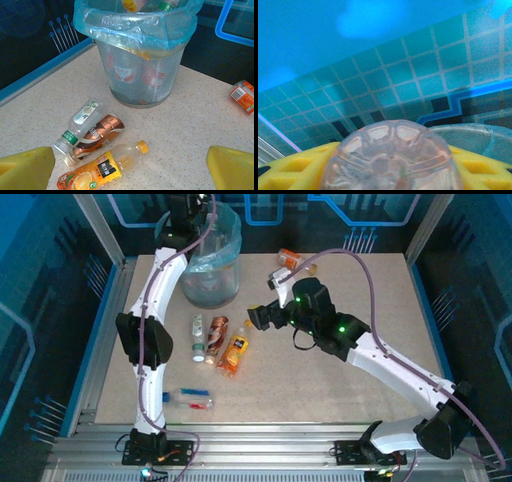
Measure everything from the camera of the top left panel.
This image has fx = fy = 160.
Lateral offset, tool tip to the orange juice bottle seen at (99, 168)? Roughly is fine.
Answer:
left by 59 mm
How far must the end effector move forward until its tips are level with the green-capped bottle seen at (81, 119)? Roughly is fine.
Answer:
264 mm
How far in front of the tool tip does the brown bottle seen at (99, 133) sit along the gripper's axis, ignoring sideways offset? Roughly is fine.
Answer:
229 mm
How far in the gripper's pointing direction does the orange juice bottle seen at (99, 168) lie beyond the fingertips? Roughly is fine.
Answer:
152 mm
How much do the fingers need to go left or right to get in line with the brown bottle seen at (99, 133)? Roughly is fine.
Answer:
left by 69 mm
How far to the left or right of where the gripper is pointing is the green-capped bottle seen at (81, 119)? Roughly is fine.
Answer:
left by 121 mm
